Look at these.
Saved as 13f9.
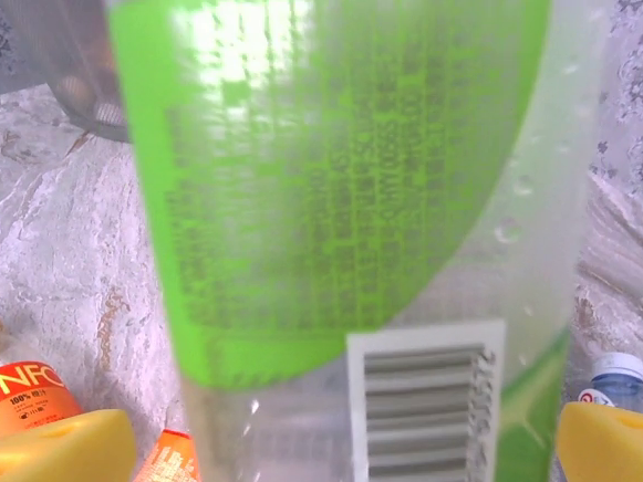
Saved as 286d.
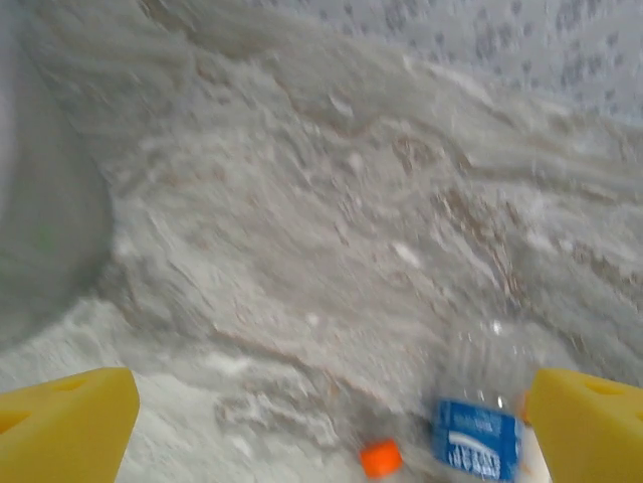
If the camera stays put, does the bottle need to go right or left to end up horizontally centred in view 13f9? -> right
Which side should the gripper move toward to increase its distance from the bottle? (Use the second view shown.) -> left
